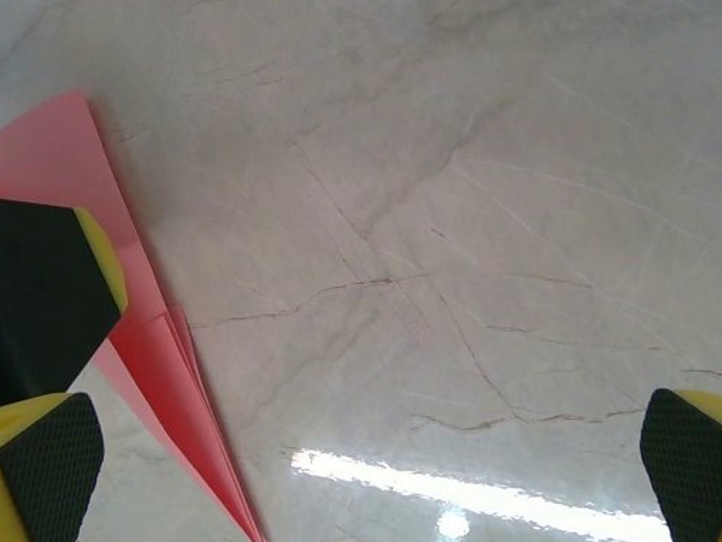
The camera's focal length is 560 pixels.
Tell me how far into the scene the plane located at (163, 359) sits, measured from the camera.
Answer:
approx. 0.224 metres
If you want to line up with the plane located at (163, 359), is it a left or a right move?
Answer:
left
